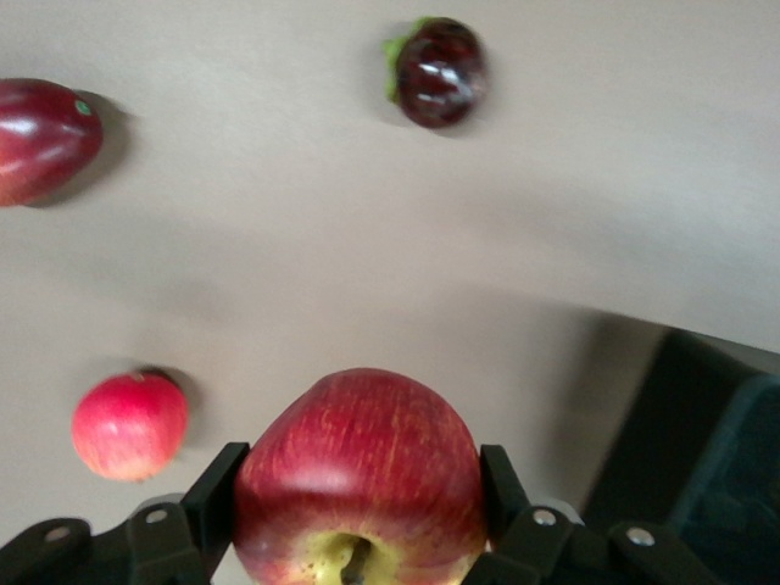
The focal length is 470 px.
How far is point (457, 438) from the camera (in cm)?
12.3
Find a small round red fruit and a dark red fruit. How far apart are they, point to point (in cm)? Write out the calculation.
Small round red fruit: pixel (131, 424), depth: about 33.5 cm
Dark red fruit: pixel (43, 137), depth: about 28.8 cm
Difference in the image plane: about 19.2 cm
Depth difference = 33.5 - 28.8 = 4.7 cm
Total distance = sqrt(difference in the image plane^2 + depth difference^2) = sqrt(19.2^2 + 4.7^2) = 19.8 cm
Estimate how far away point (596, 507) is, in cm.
39.0
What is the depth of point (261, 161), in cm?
33.5
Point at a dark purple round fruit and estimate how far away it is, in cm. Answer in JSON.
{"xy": [439, 71], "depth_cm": 26.8}
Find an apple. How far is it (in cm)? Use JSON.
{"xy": [360, 475], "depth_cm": 10.8}
